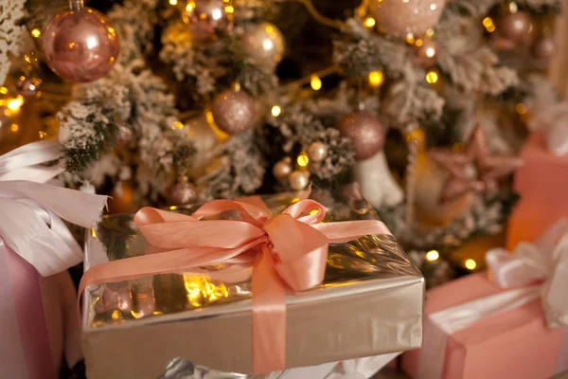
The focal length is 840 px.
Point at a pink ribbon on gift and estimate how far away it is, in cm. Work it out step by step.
Pixel: (243, 248)
Edge pixels: (90, 268), (388, 231)
Size in pixels = sqrt((388 - 90)^2 + (268 - 231)^2) = 300 px
Physical size: about 28.1 cm
Distance from the camera = focal length * physical size / size in pixels = 840 * 28.1 / 300 = 78.7 cm
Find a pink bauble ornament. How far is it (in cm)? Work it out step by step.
Pixel: (80, 45)
Edge pixels: (45, 27), (114, 63)
Size in pixels = sqrt((114 - 45)^2 + (63 - 27)^2) = 78 px
Physical size: about 7.9 cm
Distance from the camera = focal length * physical size / size in pixels = 840 * 7.9 / 78 = 85.1 cm
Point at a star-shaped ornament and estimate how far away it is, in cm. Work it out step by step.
Pixel: (473, 168)
Edge pixels: (448, 172), (522, 159)
Size in pixels = sqrt((522 - 448)^2 + (172 - 159)^2) = 75 px
Physical size: about 9.9 cm
Distance from the camera = focal length * physical size / size in pixels = 840 * 9.9 / 75 = 110.9 cm
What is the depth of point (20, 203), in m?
0.822
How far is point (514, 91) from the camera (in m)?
1.104
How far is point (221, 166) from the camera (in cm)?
97.9
